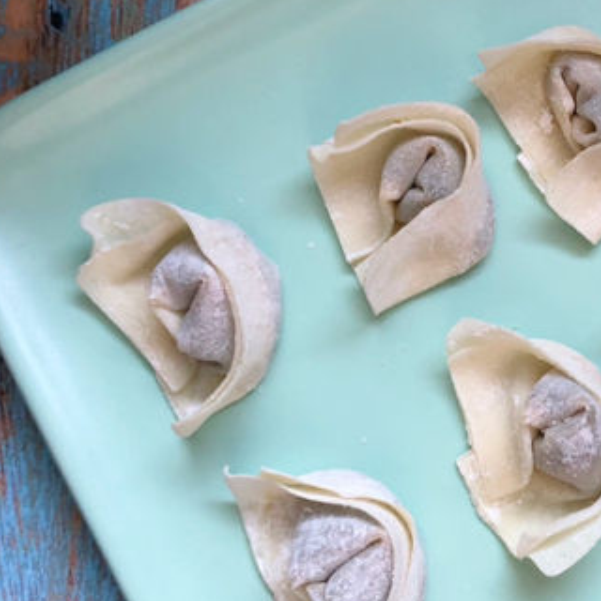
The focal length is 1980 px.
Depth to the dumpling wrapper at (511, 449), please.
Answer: around 0.430 m
